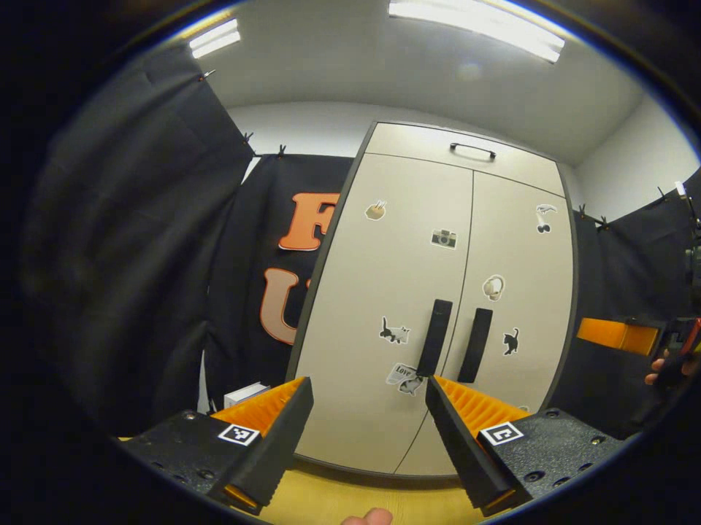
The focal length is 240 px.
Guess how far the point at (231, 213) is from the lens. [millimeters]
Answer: 1035 mm.
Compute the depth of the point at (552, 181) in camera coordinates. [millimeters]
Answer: 384 mm.
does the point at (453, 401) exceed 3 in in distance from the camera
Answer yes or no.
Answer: Yes.
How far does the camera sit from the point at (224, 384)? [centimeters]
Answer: 87.6 cm.
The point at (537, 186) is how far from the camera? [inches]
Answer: 15.4 in.
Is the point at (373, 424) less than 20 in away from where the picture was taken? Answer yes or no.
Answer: Yes.
